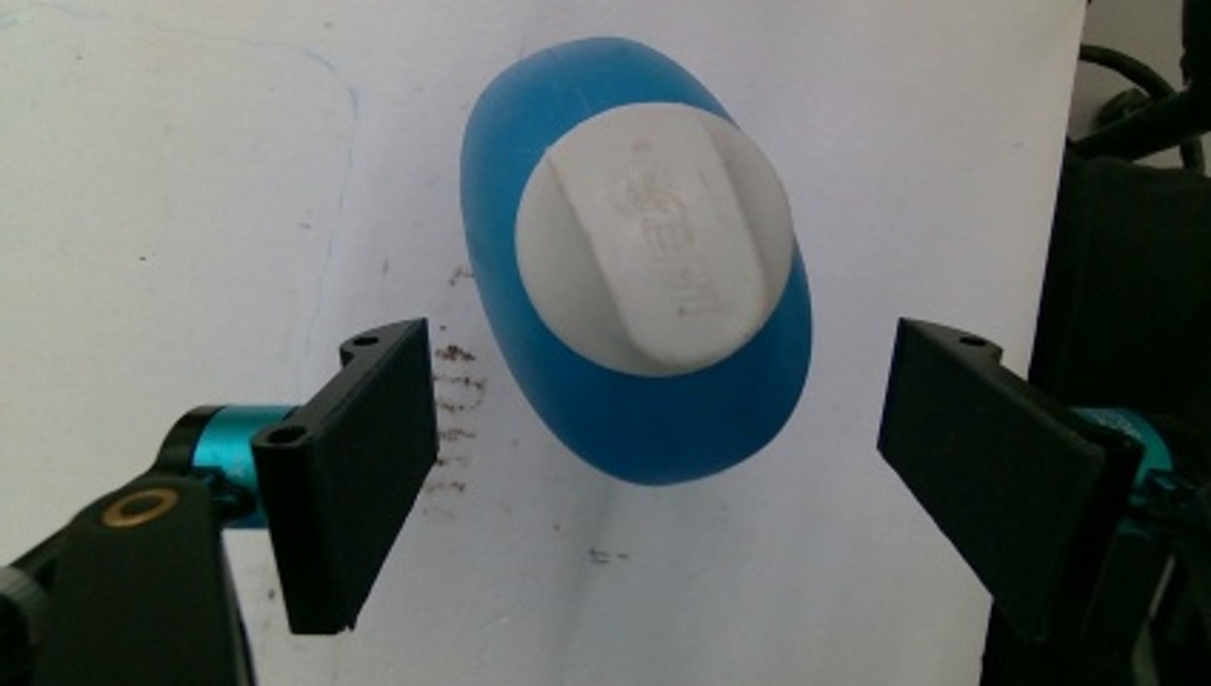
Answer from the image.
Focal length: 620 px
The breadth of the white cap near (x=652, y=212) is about 3 cm.
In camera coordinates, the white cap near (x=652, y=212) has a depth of 7 cm.
